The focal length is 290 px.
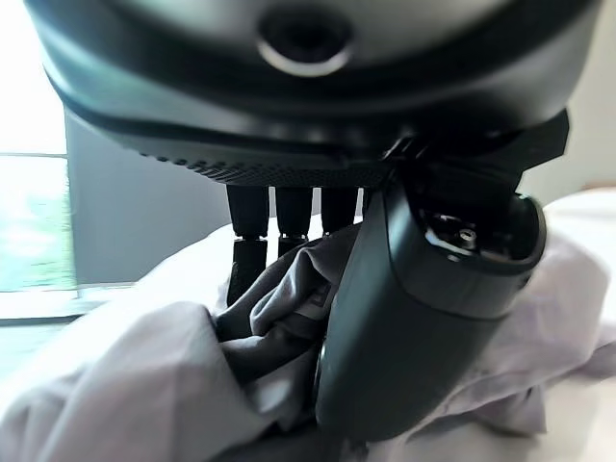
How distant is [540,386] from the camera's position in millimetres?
172

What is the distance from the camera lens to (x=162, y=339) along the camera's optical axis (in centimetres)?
12.8

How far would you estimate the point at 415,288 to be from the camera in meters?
0.07

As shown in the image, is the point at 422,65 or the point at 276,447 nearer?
the point at 422,65

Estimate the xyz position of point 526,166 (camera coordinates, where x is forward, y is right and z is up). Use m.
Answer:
(0.068, 0.048, 0.018)

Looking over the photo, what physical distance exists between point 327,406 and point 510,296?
0.219ft

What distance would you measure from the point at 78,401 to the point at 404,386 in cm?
12.4

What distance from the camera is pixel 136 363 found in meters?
0.12

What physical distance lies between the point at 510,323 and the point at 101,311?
0.883ft

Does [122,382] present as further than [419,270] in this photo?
Yes

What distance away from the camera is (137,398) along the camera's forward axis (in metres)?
0.11

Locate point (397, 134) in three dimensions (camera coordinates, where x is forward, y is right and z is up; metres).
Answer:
(0.059, 0.015, 0.022)

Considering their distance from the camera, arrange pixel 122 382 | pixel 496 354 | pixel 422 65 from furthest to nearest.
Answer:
pixel 496 354
pixel 122 382
pixel 422 65

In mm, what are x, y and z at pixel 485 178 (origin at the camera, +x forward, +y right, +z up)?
(64, 36, 14)

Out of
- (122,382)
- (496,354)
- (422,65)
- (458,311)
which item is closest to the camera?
(422,65)

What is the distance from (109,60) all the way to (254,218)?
0.12 metres

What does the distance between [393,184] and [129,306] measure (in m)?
0.25

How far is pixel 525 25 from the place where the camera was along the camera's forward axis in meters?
0.04

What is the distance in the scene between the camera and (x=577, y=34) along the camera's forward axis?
43 mm

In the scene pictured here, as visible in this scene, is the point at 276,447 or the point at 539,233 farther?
the point at 276,447

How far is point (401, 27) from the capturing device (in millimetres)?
44

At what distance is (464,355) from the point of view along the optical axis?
0.252ft

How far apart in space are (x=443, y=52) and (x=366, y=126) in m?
0.02
